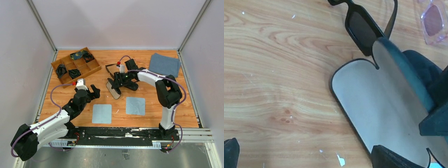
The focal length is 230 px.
The lateral shift required before the jaws line up with the pale pink sunglasses near <435, 11> is 21.1 centimeters right.
To be level with the pale pink sunglasses near <435, 11>, the gripper must still advance 30.5 centimeters.
